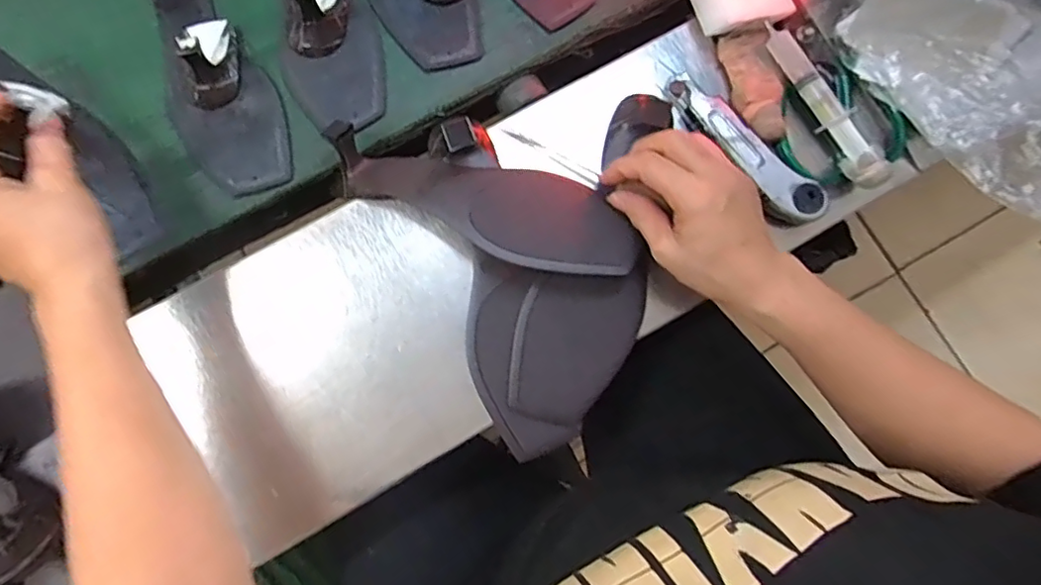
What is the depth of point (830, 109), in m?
0.438
